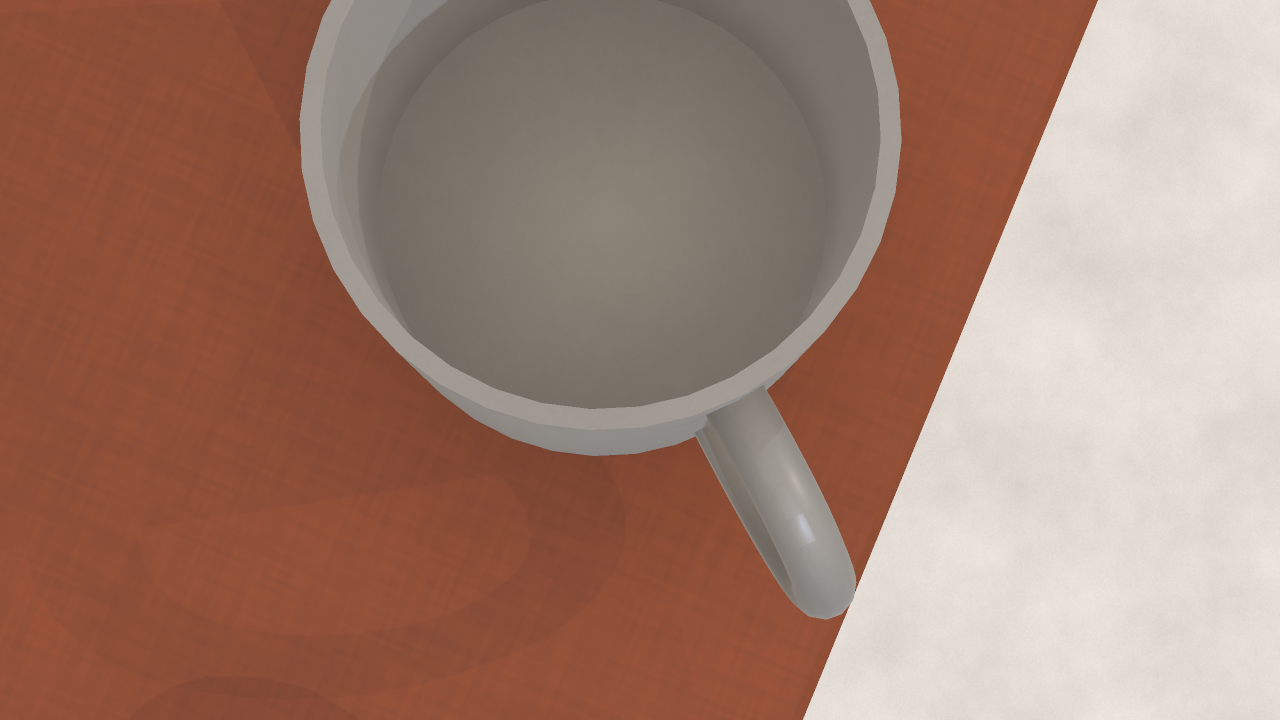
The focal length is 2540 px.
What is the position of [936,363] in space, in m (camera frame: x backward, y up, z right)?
(-0.459, -0.001, 0.054)

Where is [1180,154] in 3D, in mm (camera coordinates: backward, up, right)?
(-1192, 96, 254)

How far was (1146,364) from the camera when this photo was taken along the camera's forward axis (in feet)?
3.884

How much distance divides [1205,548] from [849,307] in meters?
0.758

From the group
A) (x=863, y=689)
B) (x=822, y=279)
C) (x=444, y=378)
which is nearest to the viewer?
(x=444, y=378)

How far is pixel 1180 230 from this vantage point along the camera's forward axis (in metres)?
1.189

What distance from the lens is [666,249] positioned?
0.456 m

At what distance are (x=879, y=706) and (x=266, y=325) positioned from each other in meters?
0.752

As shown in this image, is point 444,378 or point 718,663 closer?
point 444,378

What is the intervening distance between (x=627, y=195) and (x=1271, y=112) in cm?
80.0

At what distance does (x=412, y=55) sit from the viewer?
433 mm

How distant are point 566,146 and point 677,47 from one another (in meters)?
0.027

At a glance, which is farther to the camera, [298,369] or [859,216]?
[298,369]

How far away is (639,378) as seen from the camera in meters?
0.454

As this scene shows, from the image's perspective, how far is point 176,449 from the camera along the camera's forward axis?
45.6 cm

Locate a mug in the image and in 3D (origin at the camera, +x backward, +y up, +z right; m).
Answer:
[614, 221], at (-0.456, 0.025, -0.005)

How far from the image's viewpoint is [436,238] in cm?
45.6

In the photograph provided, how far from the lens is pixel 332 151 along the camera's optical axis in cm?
38.0
